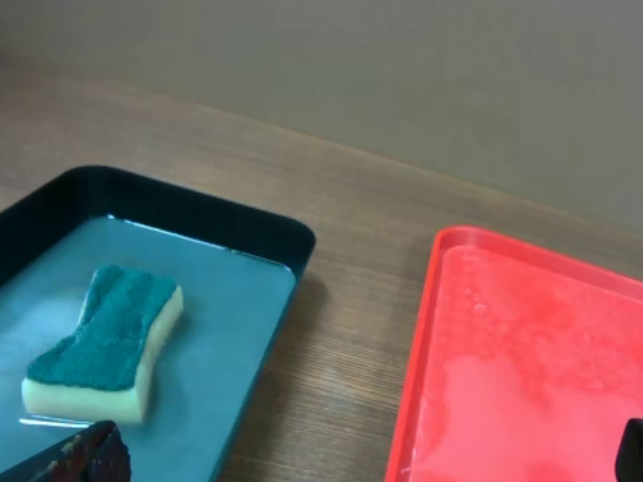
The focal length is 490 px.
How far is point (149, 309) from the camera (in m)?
0.283
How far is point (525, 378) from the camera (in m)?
0.354
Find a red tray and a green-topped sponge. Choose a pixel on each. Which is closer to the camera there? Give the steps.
Red tray: pixel (563, 349), depth ≈ 39.2 cm
Green-topped sponge: pixel (88, 378), depth ≈ 23.7 cm
Comparison: 23.7 < 39.2
Closer to the camera: green-topped sponge
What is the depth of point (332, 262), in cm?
41.1
